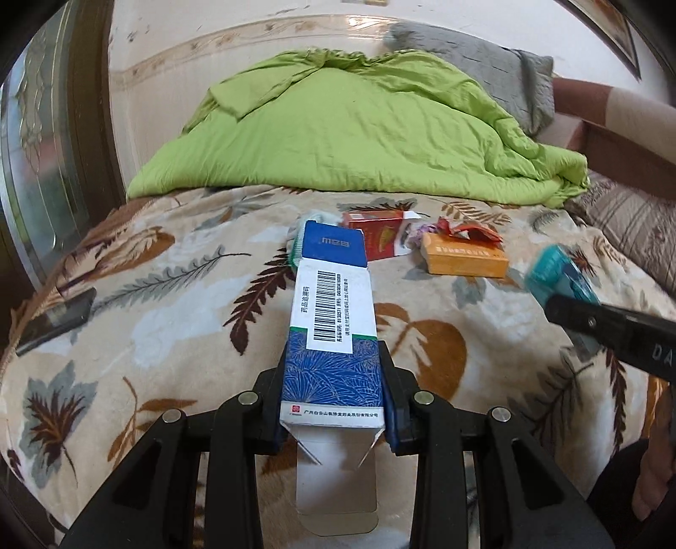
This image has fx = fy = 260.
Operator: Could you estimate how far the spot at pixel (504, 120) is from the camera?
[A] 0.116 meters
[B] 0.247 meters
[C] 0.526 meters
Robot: [C]
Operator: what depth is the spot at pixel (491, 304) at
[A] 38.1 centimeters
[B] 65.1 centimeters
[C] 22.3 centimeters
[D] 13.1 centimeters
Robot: [C]
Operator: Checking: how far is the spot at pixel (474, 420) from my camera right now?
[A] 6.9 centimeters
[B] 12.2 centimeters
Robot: [A]
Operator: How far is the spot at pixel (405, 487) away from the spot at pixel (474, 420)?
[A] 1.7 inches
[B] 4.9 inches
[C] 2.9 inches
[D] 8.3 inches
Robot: [C]
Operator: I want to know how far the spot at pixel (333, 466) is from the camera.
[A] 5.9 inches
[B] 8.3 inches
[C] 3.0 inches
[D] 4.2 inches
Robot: [C]
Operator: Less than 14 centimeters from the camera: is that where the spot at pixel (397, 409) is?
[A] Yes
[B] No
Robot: [A]
